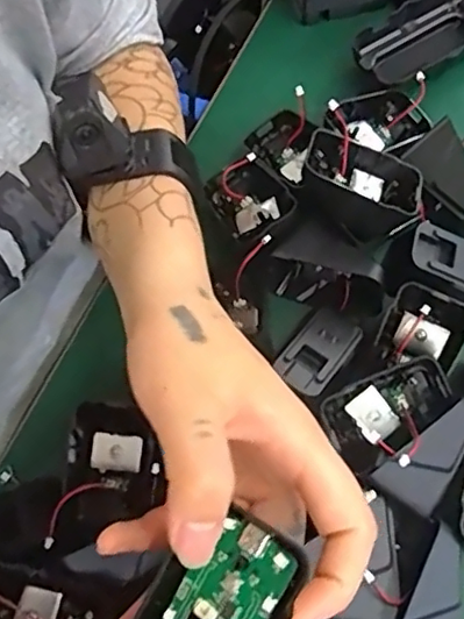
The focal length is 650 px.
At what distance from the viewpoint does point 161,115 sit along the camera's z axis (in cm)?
35.0

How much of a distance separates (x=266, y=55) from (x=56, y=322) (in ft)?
0.829

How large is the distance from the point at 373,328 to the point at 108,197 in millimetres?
172

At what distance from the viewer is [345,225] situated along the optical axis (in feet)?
1.223

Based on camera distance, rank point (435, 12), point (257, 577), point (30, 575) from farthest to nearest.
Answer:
1. point (435, 12)
2. point (30, 575)
3. point (257, 577)

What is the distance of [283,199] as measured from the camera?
39.8 centimetres

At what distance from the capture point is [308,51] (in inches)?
18.98

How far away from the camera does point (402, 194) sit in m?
0.374

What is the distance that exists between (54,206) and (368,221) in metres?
0.172

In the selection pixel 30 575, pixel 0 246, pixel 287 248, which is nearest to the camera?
pixel 0 246

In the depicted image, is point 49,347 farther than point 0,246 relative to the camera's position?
Yes

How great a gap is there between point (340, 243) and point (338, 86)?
0.546 ft

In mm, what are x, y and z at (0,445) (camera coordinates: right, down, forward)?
(-135, 79, 398)

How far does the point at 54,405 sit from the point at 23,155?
0.691 ft

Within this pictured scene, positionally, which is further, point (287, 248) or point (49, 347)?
point (49, 347)

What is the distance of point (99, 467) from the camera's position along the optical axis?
36.7 centimetres

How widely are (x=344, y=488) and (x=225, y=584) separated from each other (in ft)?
0.170

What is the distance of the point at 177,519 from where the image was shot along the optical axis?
0.212m

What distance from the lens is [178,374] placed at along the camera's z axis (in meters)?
0.231

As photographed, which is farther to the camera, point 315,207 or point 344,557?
point 315,207

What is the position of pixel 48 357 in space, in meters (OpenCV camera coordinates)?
(-0.114, 0.030, 0.420)

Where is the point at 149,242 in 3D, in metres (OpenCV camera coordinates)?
(-0.035, -0.029, 0.281)

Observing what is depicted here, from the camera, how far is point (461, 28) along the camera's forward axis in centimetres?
46.4
